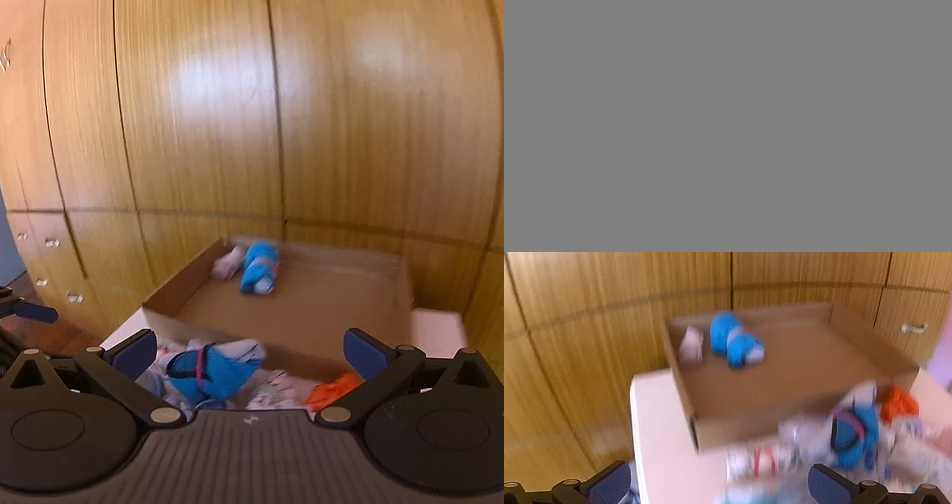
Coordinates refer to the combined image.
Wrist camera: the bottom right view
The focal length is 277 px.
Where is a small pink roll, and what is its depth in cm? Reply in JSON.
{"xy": [692, 343], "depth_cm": 38.7}
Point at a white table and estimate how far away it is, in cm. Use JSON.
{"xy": [667, 448], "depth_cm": 28.5}
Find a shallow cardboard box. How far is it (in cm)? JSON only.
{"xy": [796, 388], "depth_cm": 34.1}
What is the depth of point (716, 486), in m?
0.248
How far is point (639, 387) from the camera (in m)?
0.363
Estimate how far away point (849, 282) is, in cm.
44.7
